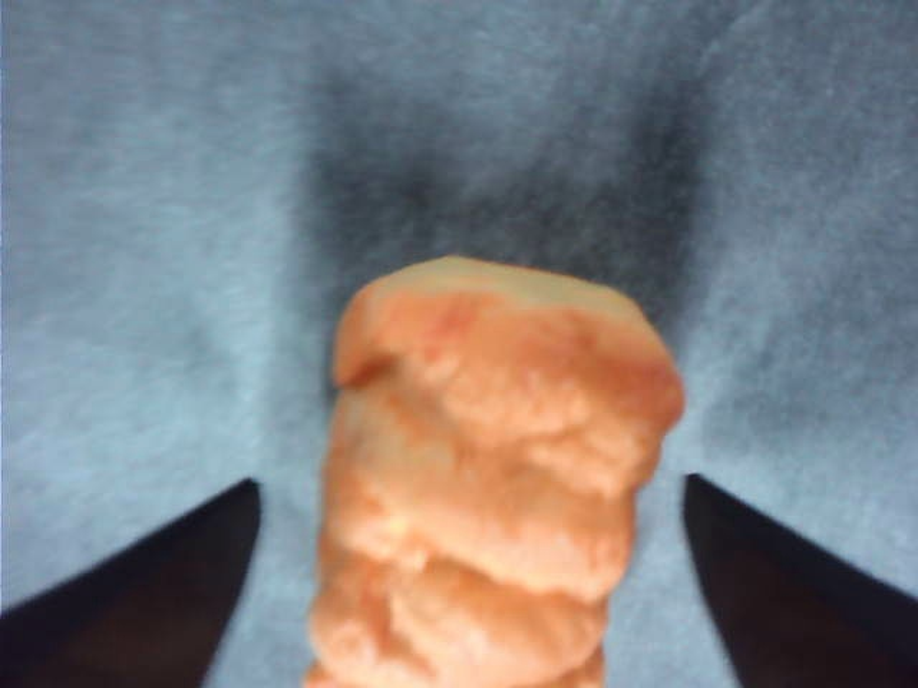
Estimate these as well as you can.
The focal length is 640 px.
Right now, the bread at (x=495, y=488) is 35 mm from the gripper tips.
